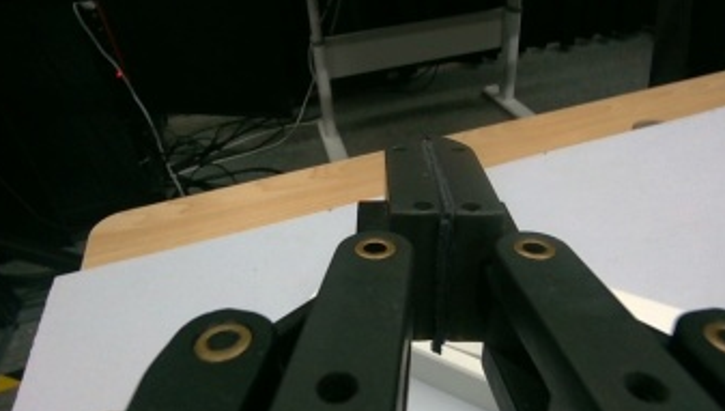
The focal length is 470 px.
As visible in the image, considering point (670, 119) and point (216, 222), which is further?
point (670, 119)

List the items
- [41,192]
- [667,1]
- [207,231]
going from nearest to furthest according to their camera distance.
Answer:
[207,231] → [41,192] → [667,1]

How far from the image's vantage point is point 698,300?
10.60 inches

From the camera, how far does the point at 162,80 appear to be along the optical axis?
1876 mm

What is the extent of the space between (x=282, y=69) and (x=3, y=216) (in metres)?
1.035

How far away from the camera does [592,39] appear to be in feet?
8.042

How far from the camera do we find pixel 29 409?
0.260 meters

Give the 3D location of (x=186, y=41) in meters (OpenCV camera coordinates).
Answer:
(-0.664, -0.618, 1.794)

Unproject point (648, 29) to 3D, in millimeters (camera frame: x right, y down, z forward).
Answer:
(1575, -972, 2446)

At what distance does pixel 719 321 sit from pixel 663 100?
0.567 metres

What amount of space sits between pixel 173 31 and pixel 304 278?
5.717 feet

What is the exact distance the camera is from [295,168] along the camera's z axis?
1.746m

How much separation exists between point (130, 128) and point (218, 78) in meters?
0.445

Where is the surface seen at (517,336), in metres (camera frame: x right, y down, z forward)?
(0.025, 0.021, 0.073)

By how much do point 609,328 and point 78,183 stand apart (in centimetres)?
147.7

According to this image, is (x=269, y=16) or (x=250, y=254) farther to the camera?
(x=269, y=16)

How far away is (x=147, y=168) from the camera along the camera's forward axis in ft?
5.013

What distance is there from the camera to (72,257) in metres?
1.246

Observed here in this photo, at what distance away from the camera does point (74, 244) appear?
1326 mm

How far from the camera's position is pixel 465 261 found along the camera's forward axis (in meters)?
0.082

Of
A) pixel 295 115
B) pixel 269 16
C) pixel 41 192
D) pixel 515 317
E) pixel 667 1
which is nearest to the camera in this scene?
pixel 515 317

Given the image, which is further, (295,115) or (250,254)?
(295,115)

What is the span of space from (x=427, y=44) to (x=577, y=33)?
112.9 cm
